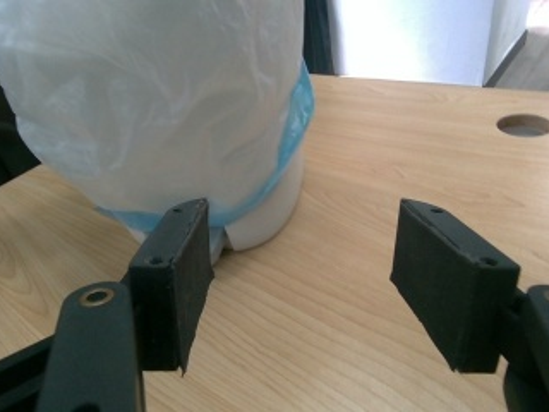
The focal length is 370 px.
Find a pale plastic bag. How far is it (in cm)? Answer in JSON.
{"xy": [158, 86], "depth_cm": 19.0}
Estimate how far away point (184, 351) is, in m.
0.08
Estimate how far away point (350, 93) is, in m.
0.53
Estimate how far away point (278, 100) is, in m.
0.24
